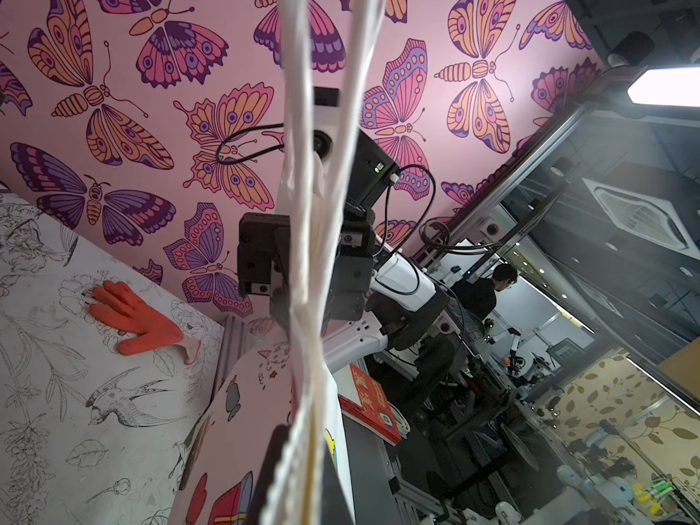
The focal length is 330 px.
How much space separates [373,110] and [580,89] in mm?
419

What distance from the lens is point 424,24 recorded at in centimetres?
63.0

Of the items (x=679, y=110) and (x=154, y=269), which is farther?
(x=154, y=269)

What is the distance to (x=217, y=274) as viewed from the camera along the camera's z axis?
2.425 ft

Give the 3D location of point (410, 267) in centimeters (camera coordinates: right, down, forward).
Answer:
(8.7, 0.7, 52.7)

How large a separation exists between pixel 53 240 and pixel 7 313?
18.8 centimetres

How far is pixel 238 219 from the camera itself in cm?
69.7

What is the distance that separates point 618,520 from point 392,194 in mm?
761

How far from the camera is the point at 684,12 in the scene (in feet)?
6.265

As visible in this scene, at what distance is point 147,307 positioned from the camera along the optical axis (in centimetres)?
59.3

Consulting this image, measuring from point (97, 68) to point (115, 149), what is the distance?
0.435 feet

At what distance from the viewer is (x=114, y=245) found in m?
0.659

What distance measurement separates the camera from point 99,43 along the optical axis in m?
0.514

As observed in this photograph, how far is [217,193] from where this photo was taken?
66.5 centimetres

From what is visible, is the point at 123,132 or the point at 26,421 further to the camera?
the point at 123,132

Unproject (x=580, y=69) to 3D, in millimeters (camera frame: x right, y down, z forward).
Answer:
(444, -356, 722)

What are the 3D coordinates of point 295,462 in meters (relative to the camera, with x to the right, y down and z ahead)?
(-0.013, 0.044, 0.076)

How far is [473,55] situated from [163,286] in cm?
79.7

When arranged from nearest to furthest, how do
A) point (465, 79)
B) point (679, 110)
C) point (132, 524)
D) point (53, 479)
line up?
1. point (53, 479)
2. point (132, 524)
3. point (679, 110)
4. point (465, 79)

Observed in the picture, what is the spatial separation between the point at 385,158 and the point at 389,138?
1.424 ft

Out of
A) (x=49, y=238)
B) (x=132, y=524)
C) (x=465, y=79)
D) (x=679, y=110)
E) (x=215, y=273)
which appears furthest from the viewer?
(x=215, y=273)

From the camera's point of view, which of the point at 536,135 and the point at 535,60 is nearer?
the point at 535,60

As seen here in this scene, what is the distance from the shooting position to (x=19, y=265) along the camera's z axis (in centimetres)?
46.2
